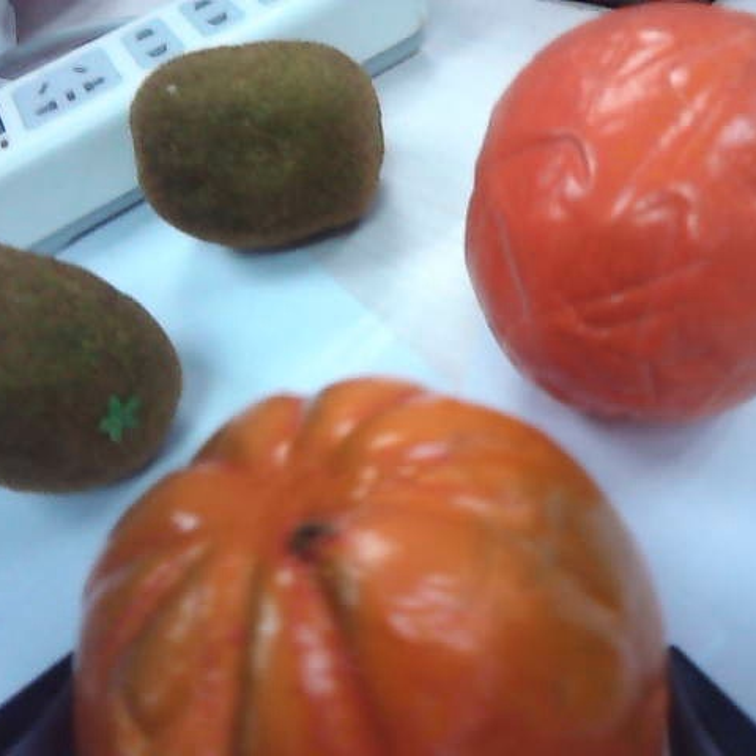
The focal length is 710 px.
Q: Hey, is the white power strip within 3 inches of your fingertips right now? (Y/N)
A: N.
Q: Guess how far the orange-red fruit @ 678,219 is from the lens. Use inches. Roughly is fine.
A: 4 inches.
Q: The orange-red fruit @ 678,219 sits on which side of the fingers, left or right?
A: Right.
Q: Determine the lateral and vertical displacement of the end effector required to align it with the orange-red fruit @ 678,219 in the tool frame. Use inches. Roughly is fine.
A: Right by 2 inches and up by 2 inches.
